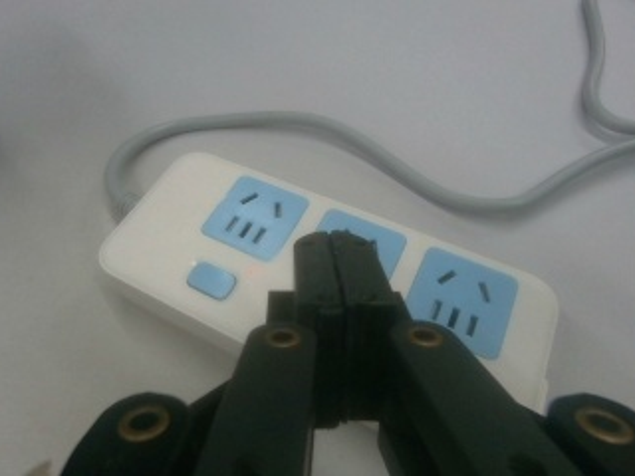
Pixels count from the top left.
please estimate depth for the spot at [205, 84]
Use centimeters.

26.5 cm

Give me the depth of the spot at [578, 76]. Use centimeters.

26.8 cm

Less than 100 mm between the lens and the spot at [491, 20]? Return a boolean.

false

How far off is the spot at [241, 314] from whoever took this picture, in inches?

6.0 in

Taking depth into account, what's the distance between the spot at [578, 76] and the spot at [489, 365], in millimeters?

212 mm

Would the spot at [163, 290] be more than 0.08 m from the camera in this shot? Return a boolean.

true

